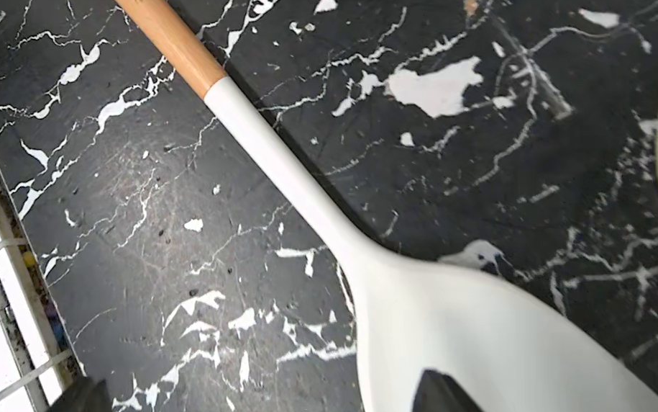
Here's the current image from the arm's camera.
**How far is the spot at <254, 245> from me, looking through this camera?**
Around 0.235 meters.

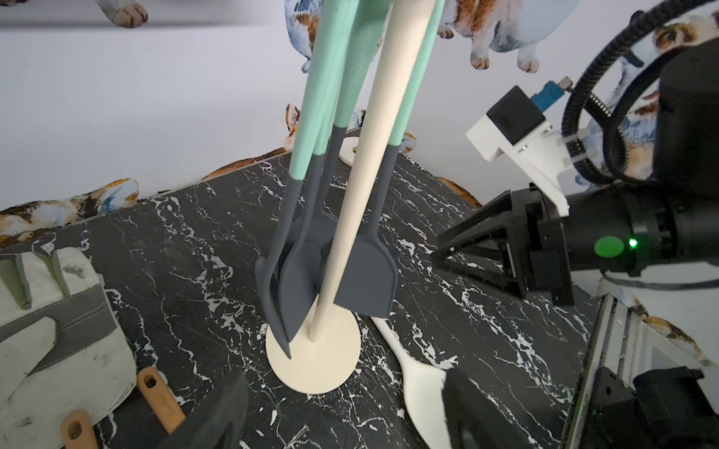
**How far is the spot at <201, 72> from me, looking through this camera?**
Around 0.443 meters.

